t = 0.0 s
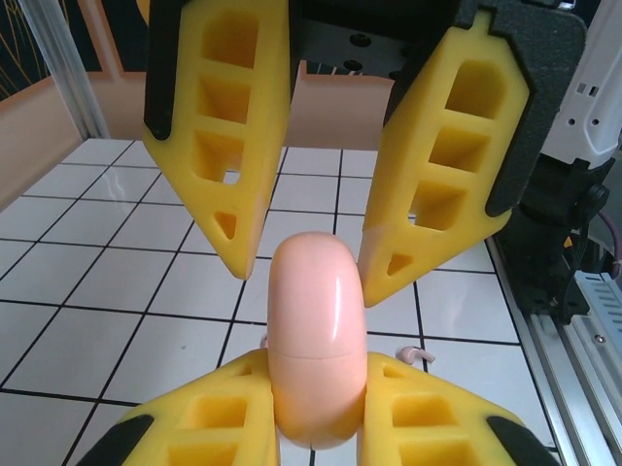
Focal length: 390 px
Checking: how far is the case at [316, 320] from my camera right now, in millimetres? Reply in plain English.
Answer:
73 mm.
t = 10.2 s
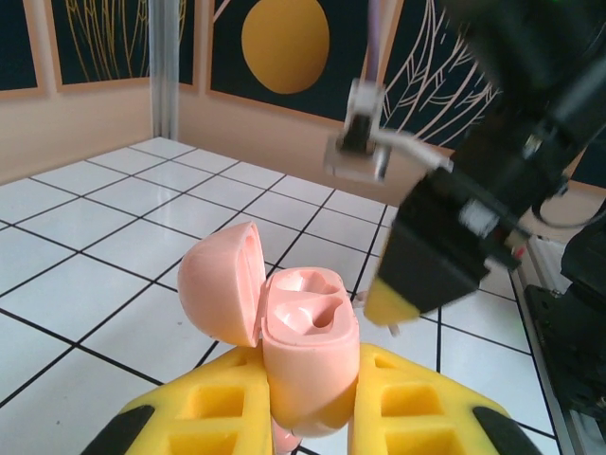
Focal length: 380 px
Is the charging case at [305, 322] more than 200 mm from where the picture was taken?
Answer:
Nope.
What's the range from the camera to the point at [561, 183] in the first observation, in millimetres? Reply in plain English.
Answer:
It's roughly 379 mm from the lens.
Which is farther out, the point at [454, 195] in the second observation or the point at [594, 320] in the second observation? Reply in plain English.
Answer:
The point at [594, 320] in the second observation sits farther back.
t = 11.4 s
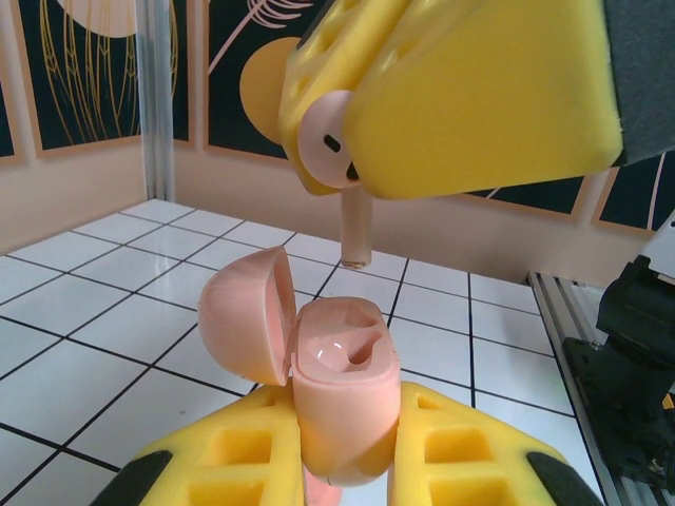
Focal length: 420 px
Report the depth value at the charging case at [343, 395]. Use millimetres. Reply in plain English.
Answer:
Roughly 72 mm.
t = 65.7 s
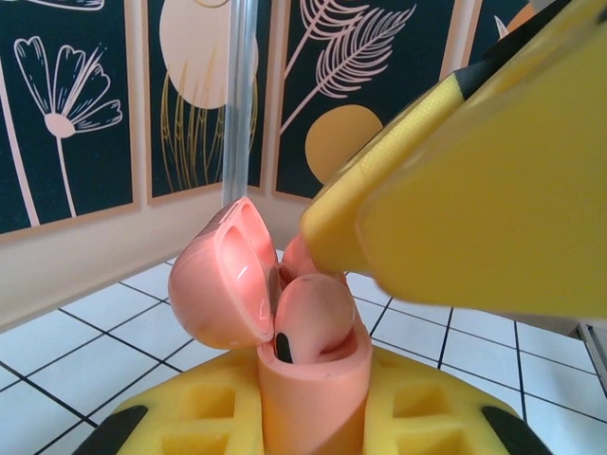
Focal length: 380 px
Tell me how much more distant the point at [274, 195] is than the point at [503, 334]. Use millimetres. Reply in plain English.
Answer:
Depth difference is 278 mm.
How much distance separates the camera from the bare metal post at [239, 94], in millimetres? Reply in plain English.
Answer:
Around 818 mm.
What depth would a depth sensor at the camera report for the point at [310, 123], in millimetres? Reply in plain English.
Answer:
About 784 mm from the camera.
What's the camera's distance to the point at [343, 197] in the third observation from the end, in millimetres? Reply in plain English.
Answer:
Around 683 mm.
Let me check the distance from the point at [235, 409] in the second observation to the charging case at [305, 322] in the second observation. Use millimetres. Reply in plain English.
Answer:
The distance is about 22 mm.
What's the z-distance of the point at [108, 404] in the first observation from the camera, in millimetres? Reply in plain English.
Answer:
The depth is 347 mm.
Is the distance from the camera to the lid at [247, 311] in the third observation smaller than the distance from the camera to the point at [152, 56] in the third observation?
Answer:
Yep.
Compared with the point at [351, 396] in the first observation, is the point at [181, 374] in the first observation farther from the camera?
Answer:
Yep.
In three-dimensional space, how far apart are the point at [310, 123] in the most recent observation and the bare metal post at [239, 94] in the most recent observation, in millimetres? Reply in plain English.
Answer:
175 mm
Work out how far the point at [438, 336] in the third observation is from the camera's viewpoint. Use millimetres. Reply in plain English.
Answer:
Roughly 501 mm.
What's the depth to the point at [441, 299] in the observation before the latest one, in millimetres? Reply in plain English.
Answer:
The point at [441, 299] in the observation before the latest one sits about 585 mm away.
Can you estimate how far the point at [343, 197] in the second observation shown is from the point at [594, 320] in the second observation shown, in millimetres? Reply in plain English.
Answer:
I get 408 mm.
